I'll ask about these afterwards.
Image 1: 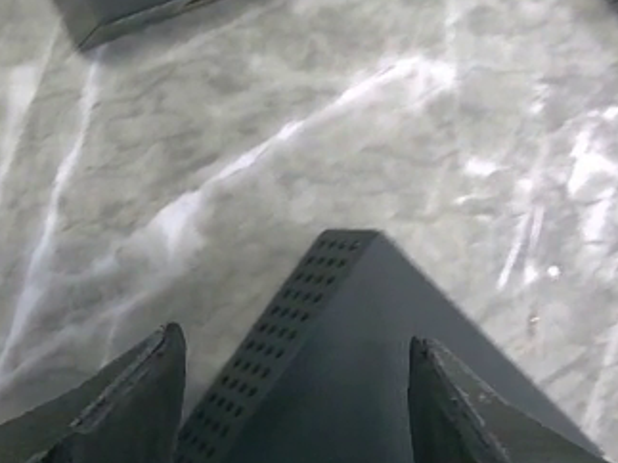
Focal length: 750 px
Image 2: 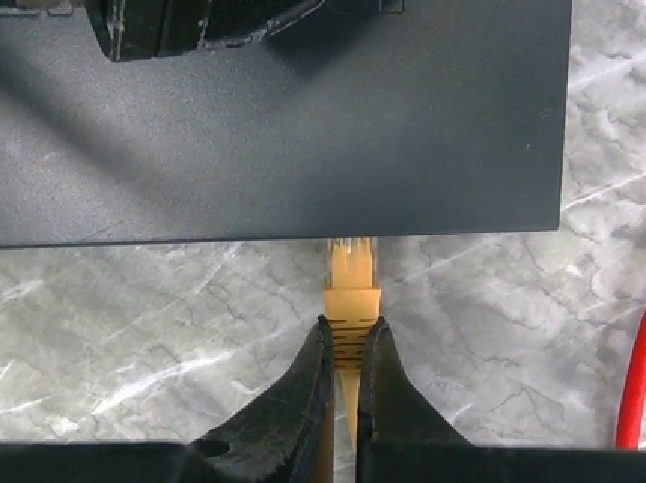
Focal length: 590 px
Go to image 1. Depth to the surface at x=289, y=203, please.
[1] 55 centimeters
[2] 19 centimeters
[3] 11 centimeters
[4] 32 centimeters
[2] 19 centimeters
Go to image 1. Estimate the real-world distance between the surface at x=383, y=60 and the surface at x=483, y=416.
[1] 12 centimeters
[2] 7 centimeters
[1] 12 centimeters
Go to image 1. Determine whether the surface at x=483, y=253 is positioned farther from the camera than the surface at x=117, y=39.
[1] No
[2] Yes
[2] Yes
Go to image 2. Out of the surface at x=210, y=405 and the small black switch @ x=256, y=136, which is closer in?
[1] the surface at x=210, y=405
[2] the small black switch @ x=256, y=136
[2] the small black switch @ x=256, y=136
